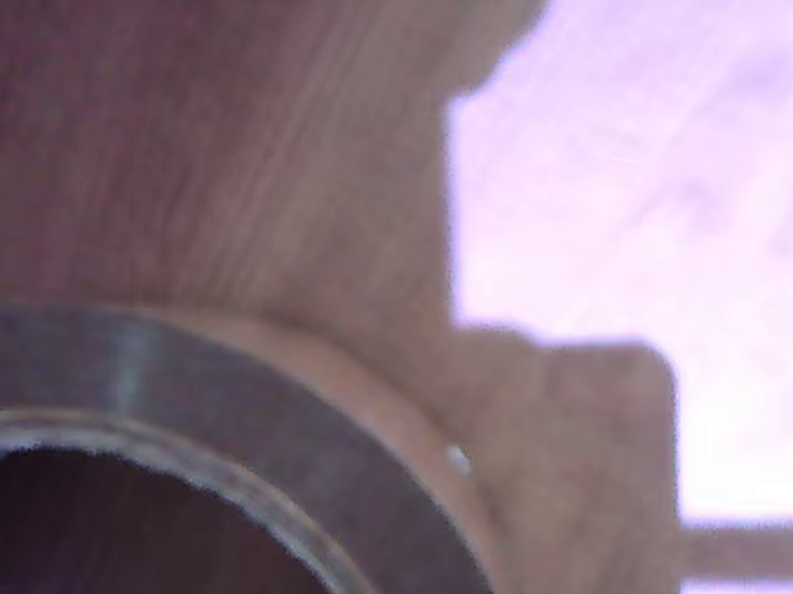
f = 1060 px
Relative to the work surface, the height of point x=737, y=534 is 0.0cm.
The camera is 16.1cm above the work surface.
